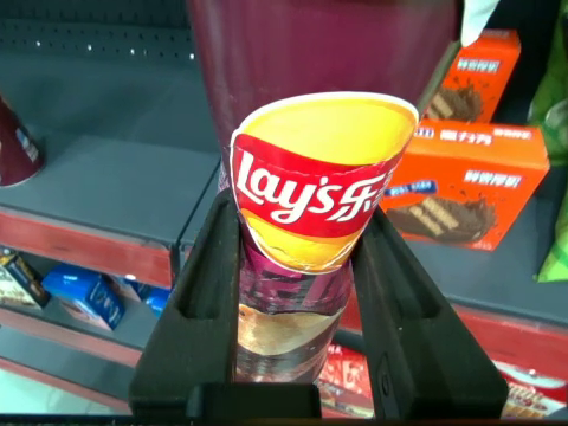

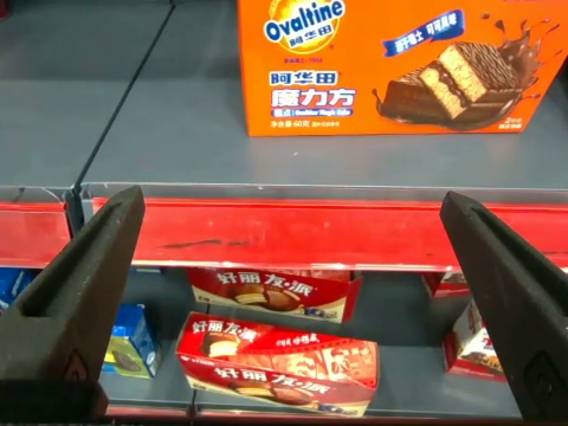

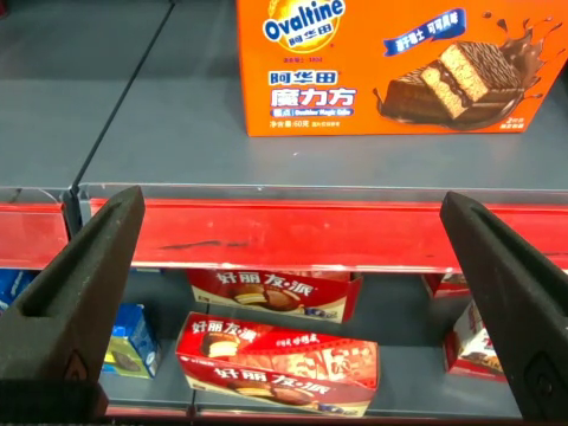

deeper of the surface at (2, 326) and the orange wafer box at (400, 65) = orange wafer box at (400, 65)
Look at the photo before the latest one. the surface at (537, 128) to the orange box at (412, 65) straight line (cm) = 10.8
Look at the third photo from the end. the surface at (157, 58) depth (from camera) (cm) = 57.3
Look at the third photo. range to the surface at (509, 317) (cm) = 9.0
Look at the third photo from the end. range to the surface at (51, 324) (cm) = 73.2
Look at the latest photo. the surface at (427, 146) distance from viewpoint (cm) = 24.4
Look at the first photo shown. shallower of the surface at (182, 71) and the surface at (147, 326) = surface at (182, 71)
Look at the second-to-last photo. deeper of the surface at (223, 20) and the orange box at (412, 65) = surface at (223, 20)
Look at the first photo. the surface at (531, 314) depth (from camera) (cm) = 31.1
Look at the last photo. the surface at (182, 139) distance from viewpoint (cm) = 24.7
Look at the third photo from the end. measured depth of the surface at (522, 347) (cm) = 31.1
